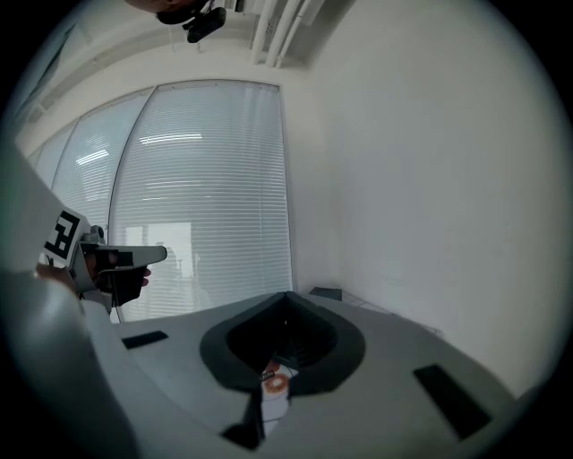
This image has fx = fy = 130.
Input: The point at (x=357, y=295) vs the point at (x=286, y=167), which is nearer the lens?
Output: the point at (x=357, y=295)
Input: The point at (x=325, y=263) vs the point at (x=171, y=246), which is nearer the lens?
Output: the point at (x=171, y=246)
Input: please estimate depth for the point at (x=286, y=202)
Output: approximately 72.9 centimeters
